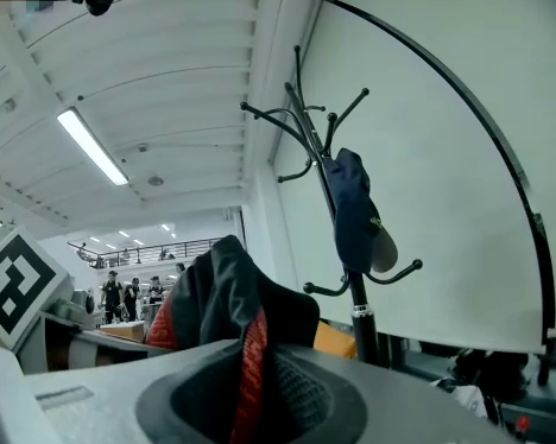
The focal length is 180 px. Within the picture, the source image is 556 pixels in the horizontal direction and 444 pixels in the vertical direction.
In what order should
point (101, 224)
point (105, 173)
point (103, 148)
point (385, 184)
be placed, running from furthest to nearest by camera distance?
point (101, 224)
point (105, 173)
point (103, 148)
point (385, 184)

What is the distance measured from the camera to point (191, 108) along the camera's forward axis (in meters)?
1.656

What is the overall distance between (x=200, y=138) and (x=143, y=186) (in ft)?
4.529

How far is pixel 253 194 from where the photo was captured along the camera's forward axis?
2.649 metres

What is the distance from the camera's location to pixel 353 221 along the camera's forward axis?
33.1cm

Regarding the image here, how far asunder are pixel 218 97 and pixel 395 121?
5.620ft

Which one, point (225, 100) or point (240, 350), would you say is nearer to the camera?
point (240, 350)

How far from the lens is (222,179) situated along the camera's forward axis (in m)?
2.951

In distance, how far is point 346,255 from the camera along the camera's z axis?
0.328 m

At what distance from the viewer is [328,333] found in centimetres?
77.8

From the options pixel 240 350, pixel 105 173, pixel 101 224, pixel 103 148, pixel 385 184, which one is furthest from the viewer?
pixel 101 224

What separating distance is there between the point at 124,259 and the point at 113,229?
114.1 centimetres

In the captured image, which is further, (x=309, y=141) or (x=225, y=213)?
(x=225, y=213)

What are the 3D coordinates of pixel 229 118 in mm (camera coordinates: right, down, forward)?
(-521, -1210, 1920)

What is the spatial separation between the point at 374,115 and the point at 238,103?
1.581 meters

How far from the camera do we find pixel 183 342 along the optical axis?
0.367ft

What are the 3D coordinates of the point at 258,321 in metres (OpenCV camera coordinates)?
(-0.011, 0.057, 0.093)

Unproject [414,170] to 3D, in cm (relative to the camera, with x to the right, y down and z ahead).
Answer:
(48.6, -19.7, 57.4)

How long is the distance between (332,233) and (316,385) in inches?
45.06

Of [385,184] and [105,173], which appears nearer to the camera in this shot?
[385,184]

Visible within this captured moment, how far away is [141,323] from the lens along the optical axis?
211.0 cm

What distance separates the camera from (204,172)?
2.667 meters

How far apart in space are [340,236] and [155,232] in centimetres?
449.8
